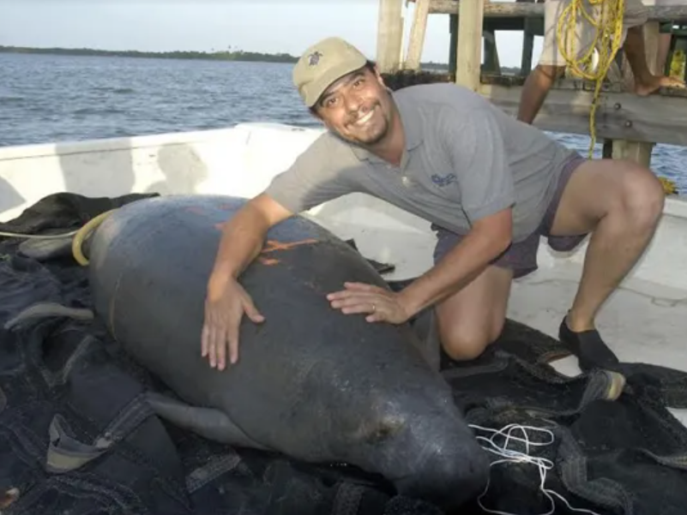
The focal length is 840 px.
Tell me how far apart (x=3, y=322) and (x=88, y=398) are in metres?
0.94

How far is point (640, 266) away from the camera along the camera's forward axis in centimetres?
552

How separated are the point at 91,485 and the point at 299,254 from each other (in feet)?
4.13

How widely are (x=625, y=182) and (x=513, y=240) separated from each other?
60 cm

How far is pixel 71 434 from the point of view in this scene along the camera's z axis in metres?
3.25

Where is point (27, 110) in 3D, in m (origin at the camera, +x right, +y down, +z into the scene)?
(-10.28, -4.76, 27.07)

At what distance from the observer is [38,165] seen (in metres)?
6.32

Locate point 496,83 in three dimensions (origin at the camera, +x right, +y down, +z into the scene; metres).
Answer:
(1.67, -1.91, 9.17)

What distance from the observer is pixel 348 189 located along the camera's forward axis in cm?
390

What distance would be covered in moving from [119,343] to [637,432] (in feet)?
7.55

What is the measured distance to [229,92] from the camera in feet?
154

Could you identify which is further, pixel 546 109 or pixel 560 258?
pixel 546 109

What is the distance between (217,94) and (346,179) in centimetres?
4124

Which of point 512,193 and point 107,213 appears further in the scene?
point 107,213

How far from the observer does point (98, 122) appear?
24.0 metres

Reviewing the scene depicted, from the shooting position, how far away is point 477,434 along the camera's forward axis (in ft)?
10.8

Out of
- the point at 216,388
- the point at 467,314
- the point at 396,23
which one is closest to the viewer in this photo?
the point at 216,388

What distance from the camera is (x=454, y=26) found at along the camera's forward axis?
12.6m

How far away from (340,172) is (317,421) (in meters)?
1.31

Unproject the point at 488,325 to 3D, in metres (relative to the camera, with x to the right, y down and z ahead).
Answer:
(0.72, 0.34, 4.16)

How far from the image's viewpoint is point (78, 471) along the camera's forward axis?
2.95 meters

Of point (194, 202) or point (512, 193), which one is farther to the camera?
point (194, 202)

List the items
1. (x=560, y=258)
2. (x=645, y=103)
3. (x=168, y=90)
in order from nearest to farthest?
(x=560, y=258) → (x=645, y=103) → (x=168, y=90)
